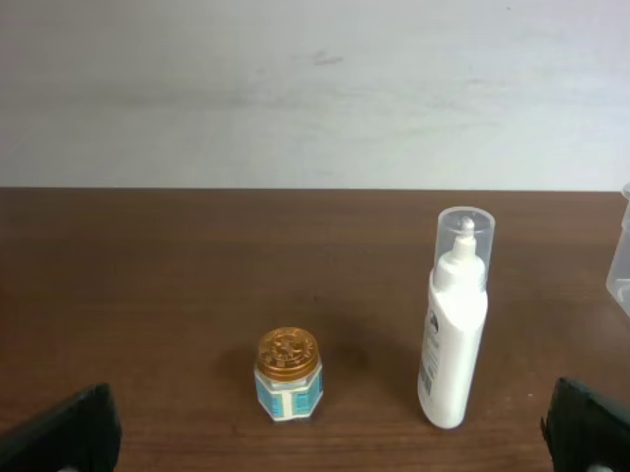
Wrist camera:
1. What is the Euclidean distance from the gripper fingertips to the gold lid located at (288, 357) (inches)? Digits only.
7.2
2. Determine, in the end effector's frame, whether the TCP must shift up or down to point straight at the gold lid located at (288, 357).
down
